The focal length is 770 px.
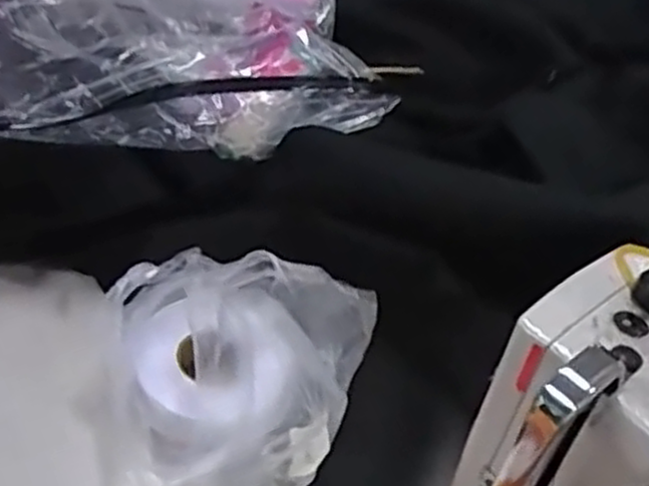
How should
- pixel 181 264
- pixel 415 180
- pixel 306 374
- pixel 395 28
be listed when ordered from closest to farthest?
1. pixel 306 374
2. pixel 181 264
3. pixel 415 180
4. pixel 395 28

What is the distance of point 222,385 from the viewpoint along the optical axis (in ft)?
1.450

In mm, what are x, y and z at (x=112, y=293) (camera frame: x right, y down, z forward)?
(-127, 30, 462)

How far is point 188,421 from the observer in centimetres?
44.2

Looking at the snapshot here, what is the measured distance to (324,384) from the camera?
414 millimetres

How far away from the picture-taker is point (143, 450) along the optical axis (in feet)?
1.460

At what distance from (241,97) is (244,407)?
0.216 m

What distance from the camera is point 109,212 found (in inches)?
20.04

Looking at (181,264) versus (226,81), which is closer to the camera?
(181,264)

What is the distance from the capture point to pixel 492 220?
0.521 m

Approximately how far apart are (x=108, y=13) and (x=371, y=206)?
0.254 m

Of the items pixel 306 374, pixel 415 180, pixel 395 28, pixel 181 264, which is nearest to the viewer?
pixel 306 374

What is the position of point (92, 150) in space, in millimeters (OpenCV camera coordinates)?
(-156, -62, 512)

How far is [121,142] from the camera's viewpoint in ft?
1.705

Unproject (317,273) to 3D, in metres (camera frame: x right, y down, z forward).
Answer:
(-0.004, 0.017, 0.447)

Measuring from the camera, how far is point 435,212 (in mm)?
525

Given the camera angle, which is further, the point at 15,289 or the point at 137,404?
the point at 15,289

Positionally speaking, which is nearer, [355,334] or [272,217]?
[355,334]

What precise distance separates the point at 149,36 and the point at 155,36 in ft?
0.042

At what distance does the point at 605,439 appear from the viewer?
25.7 cm

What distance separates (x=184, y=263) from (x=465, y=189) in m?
0.196

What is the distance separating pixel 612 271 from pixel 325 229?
26.3 cm

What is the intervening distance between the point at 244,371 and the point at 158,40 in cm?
27.0
